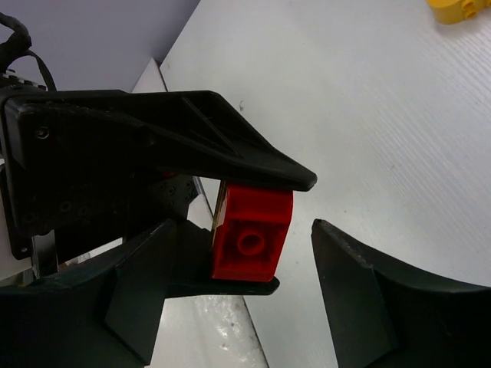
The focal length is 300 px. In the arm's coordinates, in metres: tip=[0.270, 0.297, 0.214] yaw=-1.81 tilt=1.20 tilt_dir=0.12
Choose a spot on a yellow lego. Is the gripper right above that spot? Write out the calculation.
Yellow lego: pixel (450, 11)
Where the gripper would land: (242, 225)
Offset right in the picture ≈ 0.080 m
Offset up in the picture ≈ 0.192 m
Picture right, in the arm's axes = (cos(yaw), sin(yaw)) = (cos(-1.81), sin(-1.81)) = (-0.237, -0.972)
Picture up, in the arm's axes = (-sin(yaw), cos(yaw)) = (0.972, -0.237)
Move = offset right × picture right + offset up × picture up = 0.080 × (-0.237, -0.972) + 0.192 × (0.972, -0.237) = (0.168, -0.123) m
Target = tip + move = (0.270, 0.297) + (0.168, -0.123) = (0.438, 0.174) m
Length of the move = √(0.168² + (-0.123)²) = 0.208 m
Lined up (within 0.02 m)? 0.208 ≥ 0.02, so no
